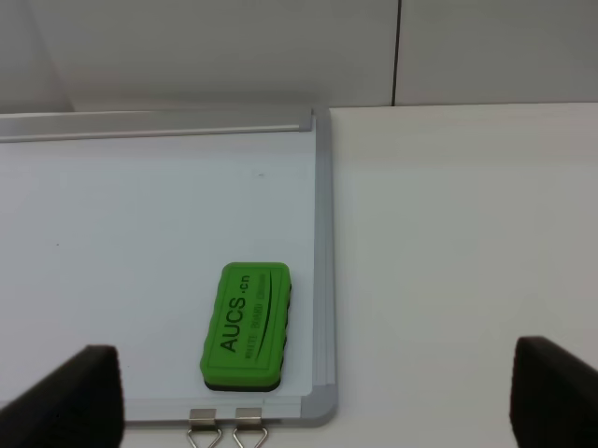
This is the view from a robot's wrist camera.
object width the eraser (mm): 57
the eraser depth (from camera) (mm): 423
